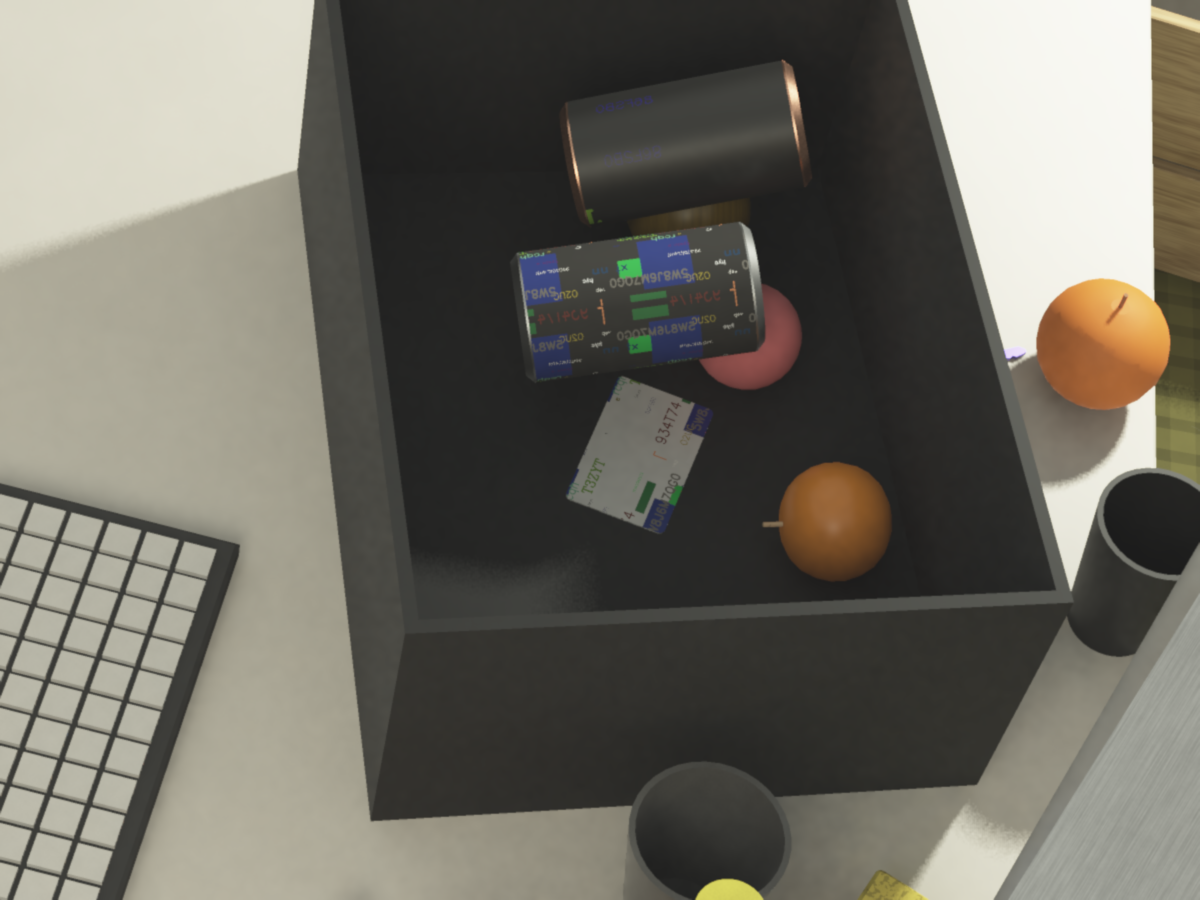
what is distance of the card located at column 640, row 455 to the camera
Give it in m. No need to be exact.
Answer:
about 1.5 meters
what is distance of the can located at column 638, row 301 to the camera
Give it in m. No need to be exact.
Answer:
about 1.4 meters
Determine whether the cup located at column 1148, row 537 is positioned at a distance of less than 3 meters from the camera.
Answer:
yes
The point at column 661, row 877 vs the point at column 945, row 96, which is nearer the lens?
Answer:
the point at column 661, row 877
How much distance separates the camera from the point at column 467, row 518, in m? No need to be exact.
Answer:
about 1.5 meters
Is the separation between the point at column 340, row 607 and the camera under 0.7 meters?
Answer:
no
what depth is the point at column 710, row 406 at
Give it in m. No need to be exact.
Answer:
about 1.5 meters
